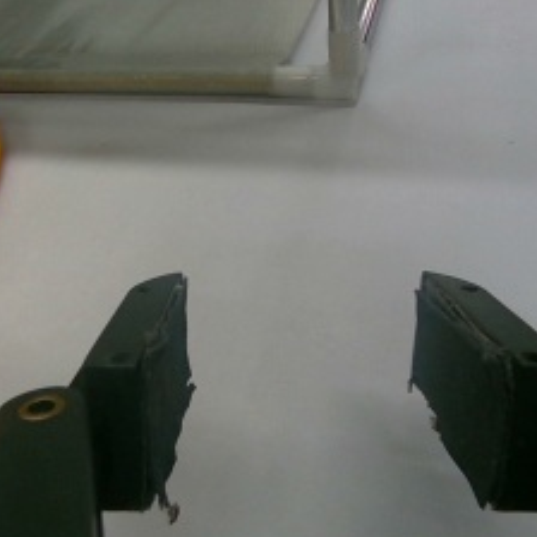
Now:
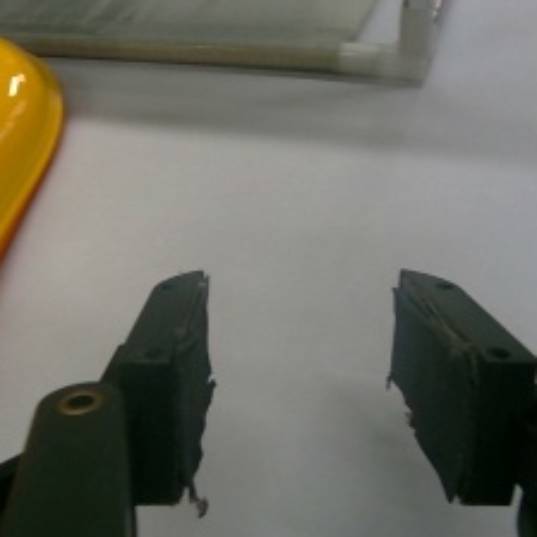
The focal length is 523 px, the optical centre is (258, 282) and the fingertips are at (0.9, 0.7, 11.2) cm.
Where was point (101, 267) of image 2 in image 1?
[46, 307]
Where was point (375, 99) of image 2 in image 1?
[311, 120]
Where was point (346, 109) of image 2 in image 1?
[284, 131]
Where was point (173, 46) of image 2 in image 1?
[109, 77]
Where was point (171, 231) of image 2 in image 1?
[116, 265]
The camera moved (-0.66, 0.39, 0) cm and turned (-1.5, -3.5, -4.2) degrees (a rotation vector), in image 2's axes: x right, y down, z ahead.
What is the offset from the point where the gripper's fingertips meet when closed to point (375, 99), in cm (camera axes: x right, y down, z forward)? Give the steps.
Same point in image 1: (311, 120)
Lens distortion: small
Without the rotation = (311, 120) rotated by (1.5, 3.5, 4.2) degrees = (357, 109)
Disparity in x = 357 - 375 = -18 px
Pixels from centre = 357 - 258 = 99 px
Depth = (focal length * move right - pixels from centre * move ahead) / disparity = (523 * (-0.66) - 99 * 0) / (-18) = (-345.18 - 0) / (-18) = -345.18 / (-18) = 19.2 cm
Right of the camera = (x - centre x) * depth / focal length = (375 - 258) * 19.2 / 523 = 4.3 cm
Down from the camera = (y - centre y) * depth / focal length = (99 - 282) * 19.2 / 523 = -6.7 cm
From the fingertips = (right, down, depth) - fingertips = (4.3, -6.7, 19.2) - (0.9, 0.7, 11.2) = (3.4, -7.4, 8.0) cm
Between the fingers? no
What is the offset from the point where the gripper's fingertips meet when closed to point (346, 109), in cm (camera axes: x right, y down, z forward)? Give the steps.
Same point in image 1: (284, 131)
Lens distortion: small
Without the rotation = (284, 131) rotated by (1.5, 3.5, 4.2) degrees = (328, 119)
Disparity in x = 328 - 346 = -18 px
Pixels from centre = 328 - 258 = 70 px
Depth = (focal length * move right - pixels from centre * move ahead) / disparity = (523 * (-0.66) - 70 * 0) / (-18) = (-345.18 - 0) / (-18) = -345.18 / (-18) = 19.2 cm
Right of the camera = (x - centre x) * depth / focal length = (346 - 258) * 19.2 / 523 = 3.2 cm
Down from the camera = (y - centre y) * depth / focal length = (109 - 282) * 19.2 / 523 = -6.4 cm
From the fingertips = (right, down, depth) - fingertips = (3.2, -6.4, 19.2) - (0.9, 0.7, 11.2) = (2.3, -7.1, 8.0) cm
Between the fingers? no
